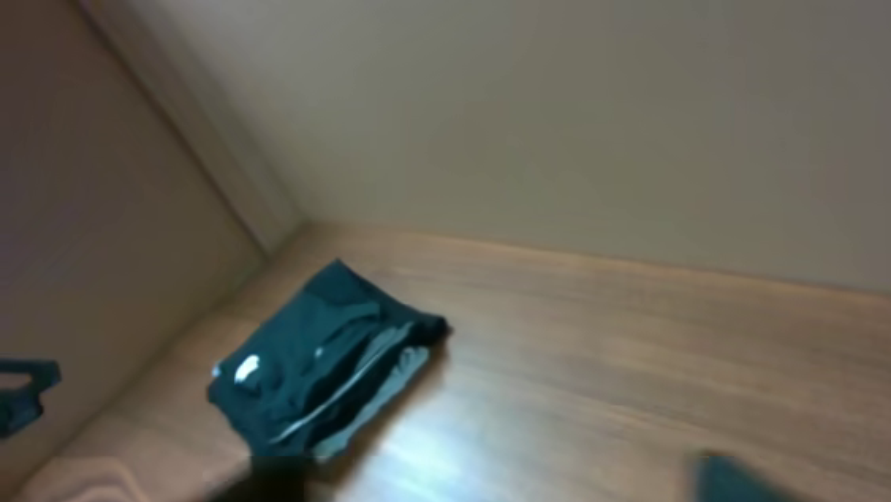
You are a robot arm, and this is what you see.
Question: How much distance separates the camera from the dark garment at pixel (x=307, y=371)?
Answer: 64.2 centimeters from the camera.

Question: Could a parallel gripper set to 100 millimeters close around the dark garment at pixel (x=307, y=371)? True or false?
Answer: False.

